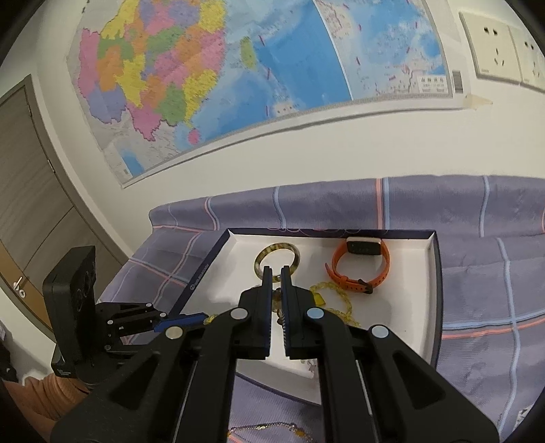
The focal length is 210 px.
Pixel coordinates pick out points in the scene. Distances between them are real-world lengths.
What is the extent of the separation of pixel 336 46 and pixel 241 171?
0.26 metres

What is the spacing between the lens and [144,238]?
900mm

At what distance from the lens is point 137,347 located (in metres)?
0.12

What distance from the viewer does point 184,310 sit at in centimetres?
25.3

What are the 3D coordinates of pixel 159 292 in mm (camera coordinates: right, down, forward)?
(-209, 132, 320)

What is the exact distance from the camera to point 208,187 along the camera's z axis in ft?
1.42

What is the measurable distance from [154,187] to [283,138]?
435mm

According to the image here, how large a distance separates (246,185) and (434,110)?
1.092ft

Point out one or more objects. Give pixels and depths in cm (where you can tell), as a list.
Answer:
- map (259, 68): 22.4 cm
- door (24, 191)

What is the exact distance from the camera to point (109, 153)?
0.52m

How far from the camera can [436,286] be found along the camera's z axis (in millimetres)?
147

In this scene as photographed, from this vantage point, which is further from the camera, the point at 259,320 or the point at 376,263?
the point at 376,263

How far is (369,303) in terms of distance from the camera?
18.4 cm

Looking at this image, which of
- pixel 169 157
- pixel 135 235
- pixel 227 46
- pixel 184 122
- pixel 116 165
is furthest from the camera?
pixel 135 235

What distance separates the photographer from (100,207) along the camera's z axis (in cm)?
100.7

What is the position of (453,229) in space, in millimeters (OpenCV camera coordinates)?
(233, 13, 198)

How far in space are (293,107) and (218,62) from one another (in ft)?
0.43

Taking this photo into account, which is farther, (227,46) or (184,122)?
(184,122)
